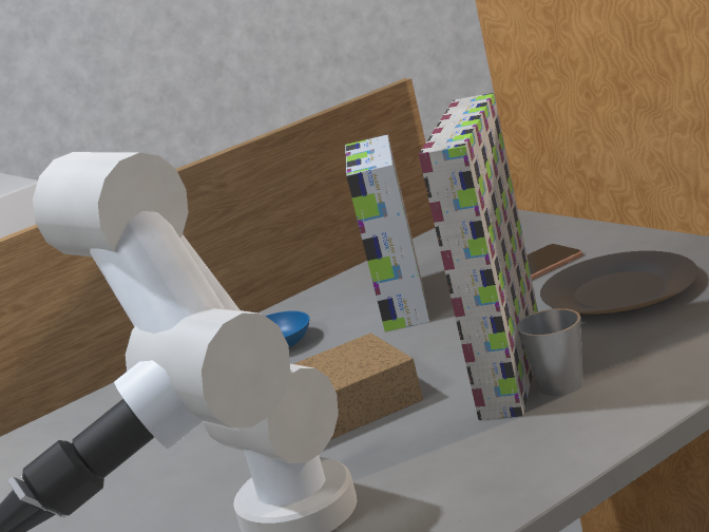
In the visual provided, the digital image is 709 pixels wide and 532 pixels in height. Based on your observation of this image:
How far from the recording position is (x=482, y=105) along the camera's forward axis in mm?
1456

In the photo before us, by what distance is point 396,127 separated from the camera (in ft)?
7.200

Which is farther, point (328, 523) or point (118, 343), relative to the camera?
point (118, 343)

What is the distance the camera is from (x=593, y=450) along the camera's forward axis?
51.32 inches

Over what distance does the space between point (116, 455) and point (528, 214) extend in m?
1.144

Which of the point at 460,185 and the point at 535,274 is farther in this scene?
the point at 535,274

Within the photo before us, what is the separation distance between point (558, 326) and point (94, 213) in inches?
24.24

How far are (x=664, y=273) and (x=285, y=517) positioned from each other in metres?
0.681

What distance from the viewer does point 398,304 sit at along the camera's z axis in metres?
1.715

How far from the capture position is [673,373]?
1.421 meters

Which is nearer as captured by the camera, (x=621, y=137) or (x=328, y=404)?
(x=328, y=404)

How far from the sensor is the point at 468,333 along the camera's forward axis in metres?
1.385

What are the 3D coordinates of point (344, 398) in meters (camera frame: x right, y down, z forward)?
(-0.012, 0.152, 1.459)

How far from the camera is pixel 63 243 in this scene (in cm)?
112.0

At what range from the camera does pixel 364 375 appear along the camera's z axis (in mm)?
1472

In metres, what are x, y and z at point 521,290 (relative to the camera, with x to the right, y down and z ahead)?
(0.198, 0.029, 1.502)

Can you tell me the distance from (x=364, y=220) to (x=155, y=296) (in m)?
0.654
